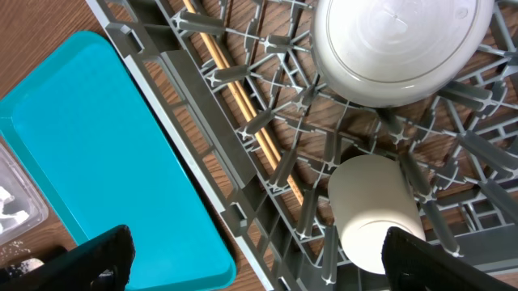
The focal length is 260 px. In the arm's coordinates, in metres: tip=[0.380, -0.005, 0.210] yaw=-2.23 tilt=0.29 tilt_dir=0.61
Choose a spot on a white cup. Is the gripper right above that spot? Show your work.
White cup: pixel (373, 203)
Going straight down, the gripper lands at: (311, 114)
Offset right in the picture ≈ 0.057 m
Offset up in the picture ≈ -0.037 m
Picture right, in the arm's axes = (cos(yaw), sin(yaw)) = (cos(-2.23), sin(-2.23)) = (-0.612, -0.790)
Picture up, in the arm's axes = (-sin(yaw), cos(yaw)) = (0.790, -0.612)
Move = offset right · picture right + offset up · picture up = 0.057 · (-0.612, -0.790) + (-0.037) · (0.790, -0.612) = (-0.064, -0.022) m
Target = tip + move = (0.380, -0.005) + (-0.064, -0.022) = (0.316, -0.027) m
Length of the move = √((-0.064)² + (-0.022)²) = 0.068 m
Lined up (within 0.02 m)? 0.068 ≥ 0.02, so no
